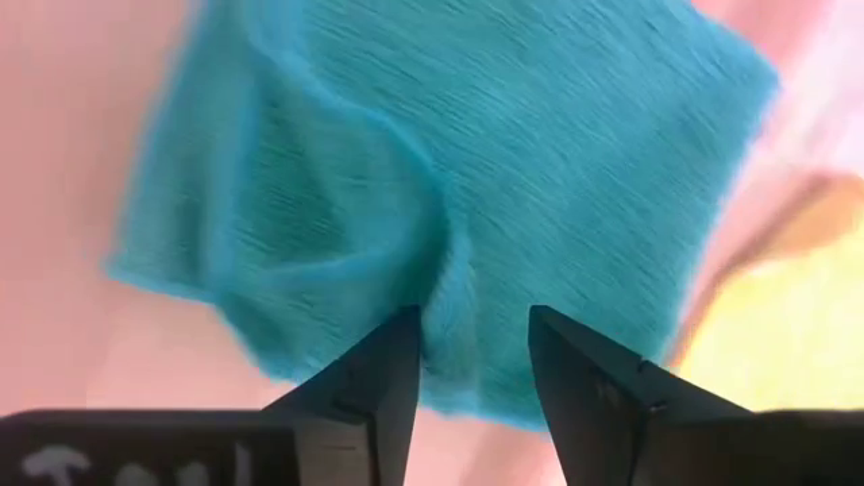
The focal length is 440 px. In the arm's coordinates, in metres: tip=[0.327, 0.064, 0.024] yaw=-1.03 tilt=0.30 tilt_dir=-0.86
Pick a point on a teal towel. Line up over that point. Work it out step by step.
Teal towel: at (446, 189)
Spot straight below the gripper: (437, 275)
Offset right in the image: about 0.004 m
Offset up in the image: about 0.027 m
Image right, in the arm's axes = (cos(yaw), sin(yaw)) = (cos(-1.03), sin(-1.03)) = (0.515, -0.857)
Image up, in the arm's axes = (-sin(yaw), cos(yaw)) = (0.857, 0.515)
Move = offset right * image right + offset up * image up = 0.004 * (0.515, -0.857) + 0.027 * (0.857, 0.515) = (0.025, 0.010) m
Target = tip + move = (0.327, 0.064) + (0.025, 0.010) = (0.352, 0.074) m
Length of the move = sqrt(0.025^2 + 0.010^2) = 0.027 m
Lined up to begin with (within 0.02 m)? 0.027 >= 0.02, so no
